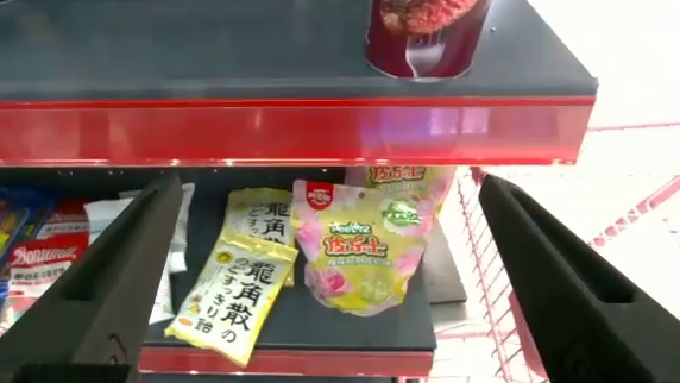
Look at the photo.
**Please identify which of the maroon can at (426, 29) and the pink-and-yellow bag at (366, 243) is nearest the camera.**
The maroon can, it seems.

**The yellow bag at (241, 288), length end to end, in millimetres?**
Best guess, 183 mm.

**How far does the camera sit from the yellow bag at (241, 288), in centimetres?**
About 58.3 cm.

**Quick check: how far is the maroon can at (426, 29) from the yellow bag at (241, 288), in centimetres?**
Looks like 46.5 cm.

